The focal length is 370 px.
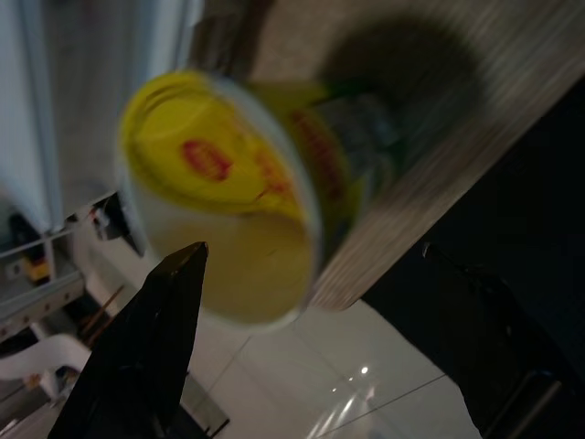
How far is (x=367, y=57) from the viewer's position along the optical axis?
0.523ft

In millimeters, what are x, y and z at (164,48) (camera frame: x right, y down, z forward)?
(-58, -75, 164)

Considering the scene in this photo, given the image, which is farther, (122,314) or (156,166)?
(156,166)

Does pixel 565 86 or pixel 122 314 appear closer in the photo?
pixel 122 314

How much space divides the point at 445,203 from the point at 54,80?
0.177 meters

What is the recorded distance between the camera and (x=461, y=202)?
173mm

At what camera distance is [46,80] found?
150 millimetres

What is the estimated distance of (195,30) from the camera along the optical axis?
0.158 meters

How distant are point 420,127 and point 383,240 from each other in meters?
0.063

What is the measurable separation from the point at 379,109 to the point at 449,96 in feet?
0.092

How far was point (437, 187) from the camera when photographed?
17.0 cm

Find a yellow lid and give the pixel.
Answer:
[215,175]

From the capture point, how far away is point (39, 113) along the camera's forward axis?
6.22 inches

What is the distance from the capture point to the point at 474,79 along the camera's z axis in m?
0.144

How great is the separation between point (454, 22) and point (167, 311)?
0.141 m

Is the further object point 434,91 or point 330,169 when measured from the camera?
point 434,91

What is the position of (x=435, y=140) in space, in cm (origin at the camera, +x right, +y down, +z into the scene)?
(6.0, -3.4, 16.1)

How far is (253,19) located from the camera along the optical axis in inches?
6.87
